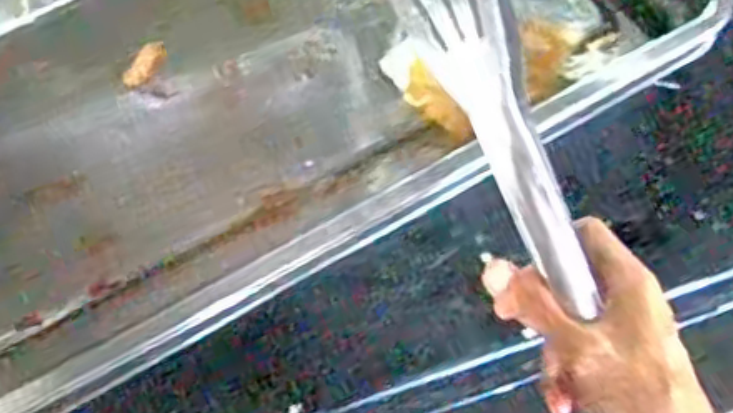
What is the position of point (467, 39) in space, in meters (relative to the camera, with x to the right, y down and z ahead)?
(0.045, -0.074, 0.414)

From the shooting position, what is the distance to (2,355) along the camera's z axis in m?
0.541

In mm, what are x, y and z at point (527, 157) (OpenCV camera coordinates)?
(73, -22, 425)

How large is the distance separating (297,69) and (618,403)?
0.306 m

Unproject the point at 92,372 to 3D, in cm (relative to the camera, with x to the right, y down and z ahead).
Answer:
(-16.3, 9.8, 56.4)

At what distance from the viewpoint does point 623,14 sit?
620 mm

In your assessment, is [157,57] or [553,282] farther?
[157,57]

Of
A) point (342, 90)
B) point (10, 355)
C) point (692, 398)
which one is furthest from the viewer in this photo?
point (342, 90)

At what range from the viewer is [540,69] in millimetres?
611

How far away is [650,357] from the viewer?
1.328ft

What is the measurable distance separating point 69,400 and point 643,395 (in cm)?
33.1

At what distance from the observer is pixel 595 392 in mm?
414

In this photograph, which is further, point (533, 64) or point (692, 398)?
point (533, 64)

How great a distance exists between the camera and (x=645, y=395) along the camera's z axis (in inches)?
15.86

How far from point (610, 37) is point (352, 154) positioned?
7.59 inches

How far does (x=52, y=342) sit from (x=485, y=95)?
30.2 centimetres

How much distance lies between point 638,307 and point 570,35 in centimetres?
23.5

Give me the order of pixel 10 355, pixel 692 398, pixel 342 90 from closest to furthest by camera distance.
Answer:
pixel 692 398, pixel 10 355, pixel 342 90

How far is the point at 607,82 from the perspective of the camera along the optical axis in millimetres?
634

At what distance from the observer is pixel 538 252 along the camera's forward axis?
43.5cm

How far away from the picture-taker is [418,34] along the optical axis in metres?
0.420

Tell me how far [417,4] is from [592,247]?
142mm

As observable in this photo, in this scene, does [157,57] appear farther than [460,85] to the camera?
Yes
